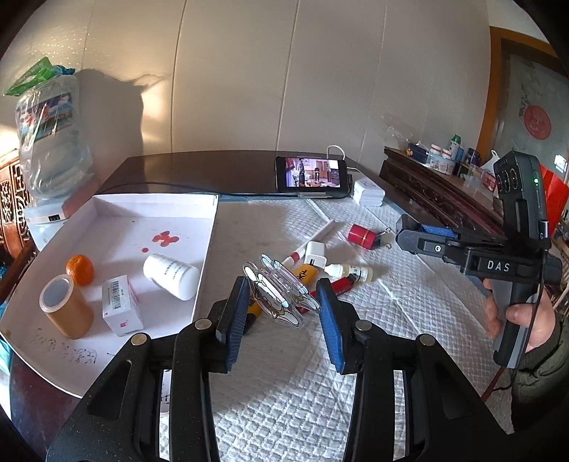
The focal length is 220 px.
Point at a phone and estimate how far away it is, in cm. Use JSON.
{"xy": [313, 177], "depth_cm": 43.1}
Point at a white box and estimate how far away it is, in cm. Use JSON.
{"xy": [121, 315], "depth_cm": 14.2}
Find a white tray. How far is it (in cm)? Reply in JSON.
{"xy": [111, 228], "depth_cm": 27.5}
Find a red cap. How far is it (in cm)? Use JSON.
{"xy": [358, 235], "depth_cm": 31.7}
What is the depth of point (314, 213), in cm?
39.4
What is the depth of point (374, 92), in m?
0.722
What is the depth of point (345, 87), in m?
0.691
